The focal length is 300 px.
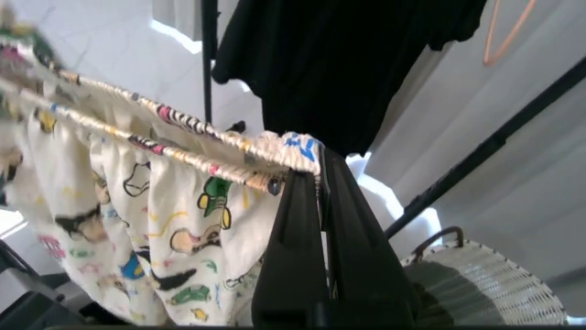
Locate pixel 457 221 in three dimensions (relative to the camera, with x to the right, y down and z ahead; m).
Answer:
(0.638, 0.218, 1.119)

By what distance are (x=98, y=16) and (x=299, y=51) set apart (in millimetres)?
1491

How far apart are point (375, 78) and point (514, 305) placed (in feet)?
2.229

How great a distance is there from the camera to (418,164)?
1.096m

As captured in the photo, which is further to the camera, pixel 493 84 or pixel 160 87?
pixel 160 87

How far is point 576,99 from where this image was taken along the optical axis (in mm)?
703

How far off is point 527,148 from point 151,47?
159.8cm

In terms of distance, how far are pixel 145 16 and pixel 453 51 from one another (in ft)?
5.012

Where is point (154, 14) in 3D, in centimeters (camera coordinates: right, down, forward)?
(-73.5, -81.3, 159.3)

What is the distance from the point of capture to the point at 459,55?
821 millimetres

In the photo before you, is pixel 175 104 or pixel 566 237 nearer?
pixel 566 237

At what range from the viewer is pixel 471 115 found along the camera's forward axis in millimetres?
883

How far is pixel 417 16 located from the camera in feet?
1.729

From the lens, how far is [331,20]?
50.8cm

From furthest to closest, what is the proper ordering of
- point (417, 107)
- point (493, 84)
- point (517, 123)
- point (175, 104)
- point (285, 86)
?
point (175, 104), point (417, 107), point (493, 84), point (285, 86), point (517, 123)

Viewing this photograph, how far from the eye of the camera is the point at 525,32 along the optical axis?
696 millimetres

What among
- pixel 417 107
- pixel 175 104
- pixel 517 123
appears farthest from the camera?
pixel 175 104

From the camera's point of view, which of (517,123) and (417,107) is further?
(417,107)

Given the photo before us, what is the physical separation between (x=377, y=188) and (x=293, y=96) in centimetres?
78.0

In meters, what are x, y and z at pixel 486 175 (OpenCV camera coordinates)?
(0.638, 0.037, 0.950)

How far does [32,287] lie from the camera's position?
0.427 meters

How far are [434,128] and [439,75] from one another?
7.08 inches

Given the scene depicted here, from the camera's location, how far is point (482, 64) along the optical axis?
79.4 cm
